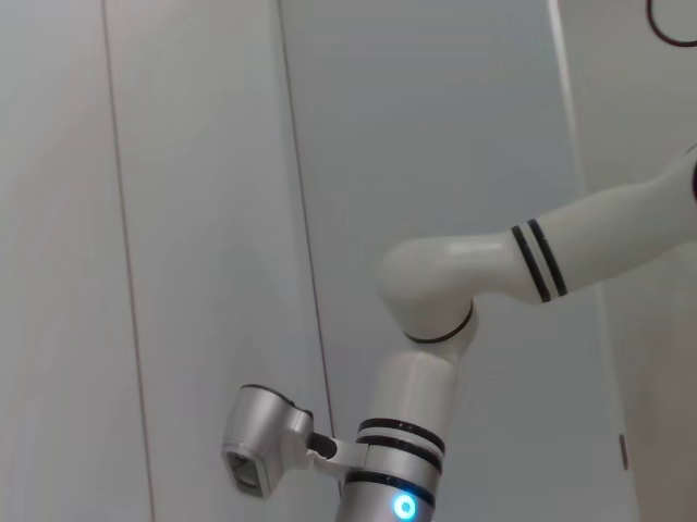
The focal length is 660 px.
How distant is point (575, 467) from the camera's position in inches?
31.31

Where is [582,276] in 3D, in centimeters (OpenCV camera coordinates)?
(18.5, 1.0, 51.2)

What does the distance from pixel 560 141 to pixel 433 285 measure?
40.1 centimetres

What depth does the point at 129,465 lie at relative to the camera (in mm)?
556

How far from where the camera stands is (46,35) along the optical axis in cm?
55.3

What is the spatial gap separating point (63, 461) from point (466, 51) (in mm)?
678

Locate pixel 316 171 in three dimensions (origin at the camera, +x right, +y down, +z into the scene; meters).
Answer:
(-0.035, -0.131, 0.932)

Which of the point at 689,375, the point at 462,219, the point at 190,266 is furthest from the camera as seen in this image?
the point at 689,375

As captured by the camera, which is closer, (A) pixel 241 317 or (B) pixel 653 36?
(A) pixel 241 317

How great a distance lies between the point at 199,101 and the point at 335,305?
0.329 metres

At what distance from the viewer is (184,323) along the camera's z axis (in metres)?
0.654

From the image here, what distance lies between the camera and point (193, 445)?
0.635 meters

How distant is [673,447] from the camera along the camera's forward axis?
1.621m

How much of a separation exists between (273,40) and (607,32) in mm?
1253

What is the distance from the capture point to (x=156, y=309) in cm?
62.0

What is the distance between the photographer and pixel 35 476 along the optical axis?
1.545ft

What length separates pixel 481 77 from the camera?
86.5 centimetres

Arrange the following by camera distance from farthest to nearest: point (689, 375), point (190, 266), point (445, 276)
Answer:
1. point (689, 375)
2. point (190, 266)
3. point (445, 276)

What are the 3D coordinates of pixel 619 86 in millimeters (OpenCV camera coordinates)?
(755, -484, 1820)

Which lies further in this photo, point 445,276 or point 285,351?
point 285,351

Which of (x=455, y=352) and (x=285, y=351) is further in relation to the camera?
(x=285, y=351)

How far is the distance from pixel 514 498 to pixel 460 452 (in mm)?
83
